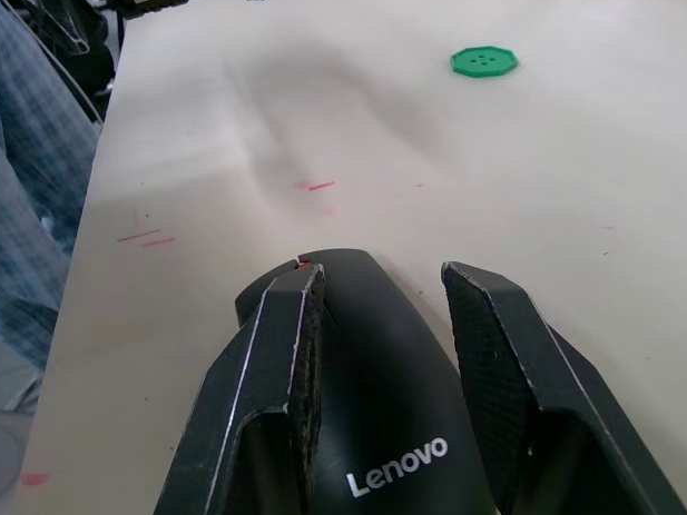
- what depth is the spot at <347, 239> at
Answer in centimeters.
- Around 19.9 centimeters.
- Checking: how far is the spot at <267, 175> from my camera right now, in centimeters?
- Looks like 24.0 centimeters.
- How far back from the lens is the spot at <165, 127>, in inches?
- Roughly 11.5 inches.
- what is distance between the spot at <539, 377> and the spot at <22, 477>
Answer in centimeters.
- I get 16.2 centimeters.
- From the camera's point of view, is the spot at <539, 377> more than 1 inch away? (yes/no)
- yes
